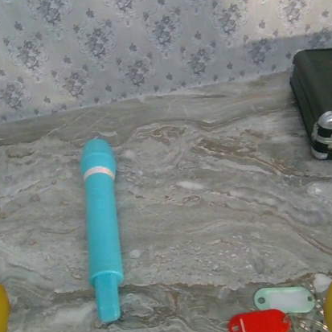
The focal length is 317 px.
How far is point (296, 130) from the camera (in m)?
0.445
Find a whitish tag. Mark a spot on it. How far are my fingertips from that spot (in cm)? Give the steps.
Where the fingertips would meet: at (164, 300), depth ≈ 9.3 cm
Whitish tag: at (283, 298), depth ≈ 27.3 cm
Ahead = object depth - fingertip depth = 27.3 - 9.3 = 18.0 cm
Right of the fingertips ≈ 10.6 cm
Down from the fingertips ≈ 6.6 cm
Total distance = √(ahead² + right² + down²) = √(18.0² + 10.6² + 6.6²) = 21.9 cm
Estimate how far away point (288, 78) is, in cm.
56.0
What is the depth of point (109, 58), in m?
0.553
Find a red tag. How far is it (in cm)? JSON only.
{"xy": [258, 325], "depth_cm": 25.7}
